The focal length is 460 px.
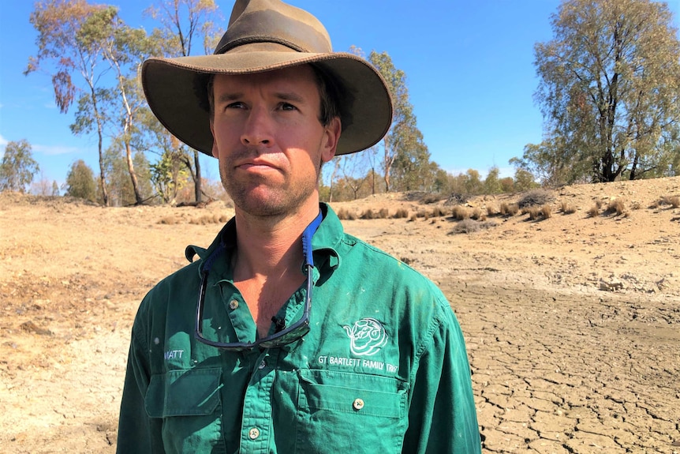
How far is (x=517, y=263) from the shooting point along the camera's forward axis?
9867 mm

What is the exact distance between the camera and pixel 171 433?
128 centimetres

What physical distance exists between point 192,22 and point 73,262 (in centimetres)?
2034

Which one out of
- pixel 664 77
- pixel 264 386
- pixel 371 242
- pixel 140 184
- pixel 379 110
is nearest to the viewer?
pixel 264 386

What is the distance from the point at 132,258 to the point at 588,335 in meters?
8.64

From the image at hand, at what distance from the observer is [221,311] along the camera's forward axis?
1357mm

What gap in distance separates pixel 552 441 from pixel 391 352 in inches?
121

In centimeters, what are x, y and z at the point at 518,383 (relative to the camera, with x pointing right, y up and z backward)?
(180, -157, -458)

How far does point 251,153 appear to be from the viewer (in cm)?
133

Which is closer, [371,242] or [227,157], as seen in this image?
[227,157]

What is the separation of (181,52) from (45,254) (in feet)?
65.1

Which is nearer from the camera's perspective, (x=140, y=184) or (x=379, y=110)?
(x=379, y=110)

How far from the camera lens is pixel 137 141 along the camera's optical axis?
2703 centimetres

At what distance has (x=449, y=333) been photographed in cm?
127

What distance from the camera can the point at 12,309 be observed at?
20.2 ft

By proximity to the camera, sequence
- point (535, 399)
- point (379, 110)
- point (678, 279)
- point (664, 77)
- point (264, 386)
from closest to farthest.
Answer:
point (264, 386) < point (379, 110) < point (535, 399) < point (678, 279) < point (664, 77)

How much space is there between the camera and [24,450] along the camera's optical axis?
350cm

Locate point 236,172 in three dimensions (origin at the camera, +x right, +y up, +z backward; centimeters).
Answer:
(-30, 16, -133)

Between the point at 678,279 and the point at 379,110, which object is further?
the point at 678,279

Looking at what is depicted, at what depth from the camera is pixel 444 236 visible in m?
14.5

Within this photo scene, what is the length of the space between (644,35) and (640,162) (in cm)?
522

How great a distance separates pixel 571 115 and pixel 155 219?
18275 mm

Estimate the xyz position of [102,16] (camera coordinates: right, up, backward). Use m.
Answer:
(-12.94, 11.50, -24.89)
